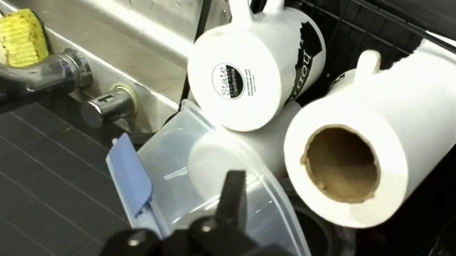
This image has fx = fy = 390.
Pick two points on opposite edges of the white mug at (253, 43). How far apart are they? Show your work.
True size: about 12.2 cm
Edge pixels: (194, 97), (294, 8)
Apparent size = sqrt((294 - 194)^2 + (97 - 8)^2) = 134 px
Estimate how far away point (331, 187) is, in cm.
19.6
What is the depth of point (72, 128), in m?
0.676
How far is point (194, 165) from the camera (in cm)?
31.4
